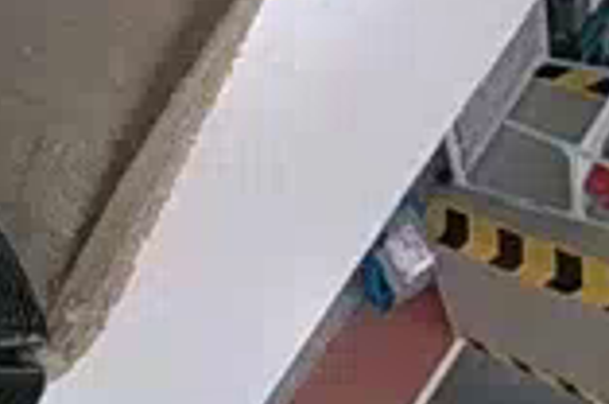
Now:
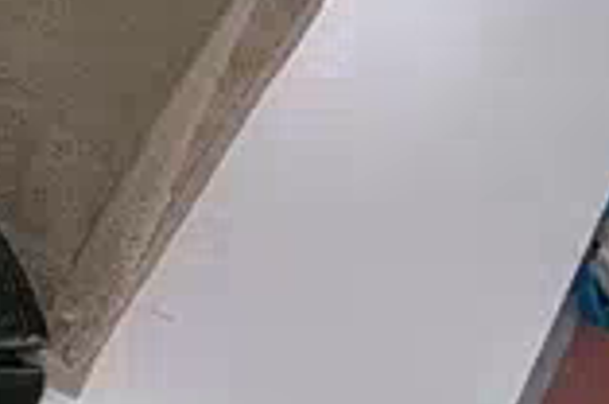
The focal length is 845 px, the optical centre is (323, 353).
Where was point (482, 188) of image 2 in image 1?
[243, 286]
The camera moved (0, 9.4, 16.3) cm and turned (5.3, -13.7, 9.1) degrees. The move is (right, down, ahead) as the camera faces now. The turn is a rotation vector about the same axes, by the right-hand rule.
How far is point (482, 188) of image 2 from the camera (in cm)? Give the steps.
In image 1: (243, 286)
Lens distortion: small
Without the rotation = (243, 286) rotated by (-5.3, 13.7, -9.1) degrees = (442, 362)
Disparity in y = 362 - 188 = 174 px
Pixels from centre = 362 - 353 = 9 px
Depth = (focal length * move down - pixels from centre * move ahead) / disparity = (845 * 9.4 - 9 * 16.3) / 174 = (7943 - 146.7) / 174 = 7796.3 / 174 = 44.8 cm
